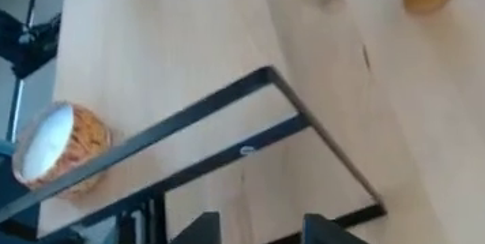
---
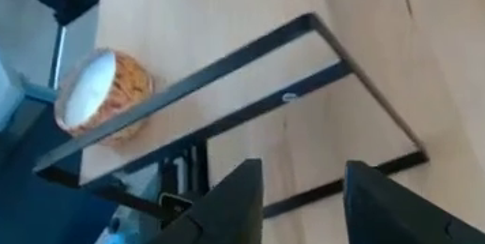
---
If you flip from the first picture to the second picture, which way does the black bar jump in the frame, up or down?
up

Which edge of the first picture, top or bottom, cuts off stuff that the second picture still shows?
bottom

